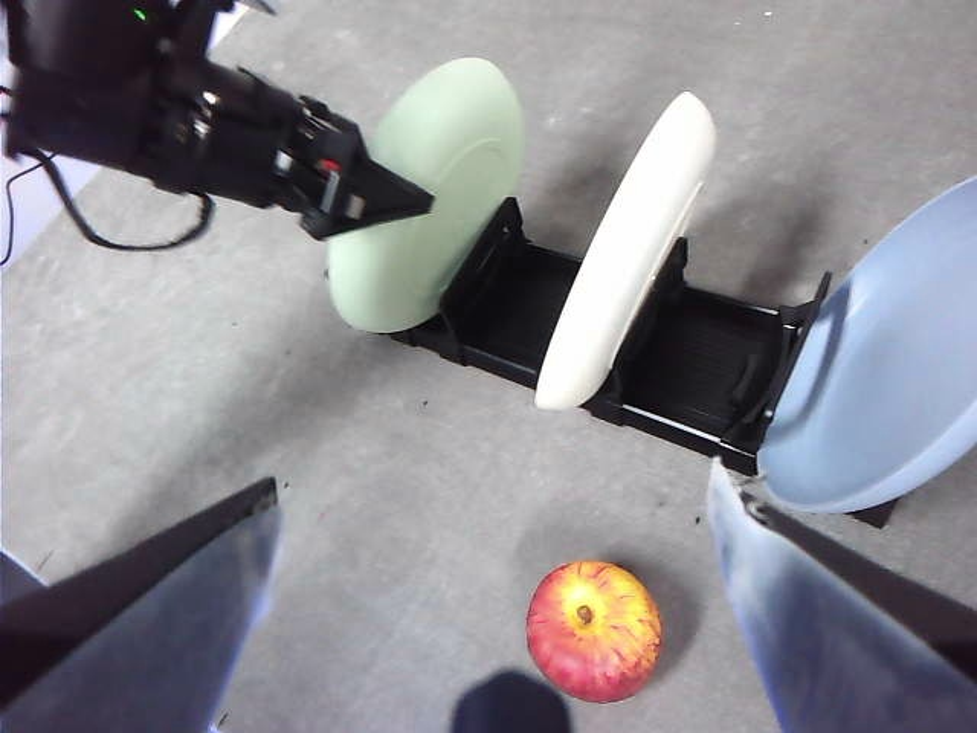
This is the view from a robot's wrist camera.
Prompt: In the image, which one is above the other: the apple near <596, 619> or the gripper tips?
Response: In the image, the gripper tips are above the apple near <596, 619>.

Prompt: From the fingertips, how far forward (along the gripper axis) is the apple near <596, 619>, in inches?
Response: The apple near <596, 619>: 6.8 inches.

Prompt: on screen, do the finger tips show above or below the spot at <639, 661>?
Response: The finger tips appear above the spot at <639, 661> in the frame.

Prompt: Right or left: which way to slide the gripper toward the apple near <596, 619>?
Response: From what I can see, right.

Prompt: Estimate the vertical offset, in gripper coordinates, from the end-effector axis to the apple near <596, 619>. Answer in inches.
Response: Go 7.2 inches down.

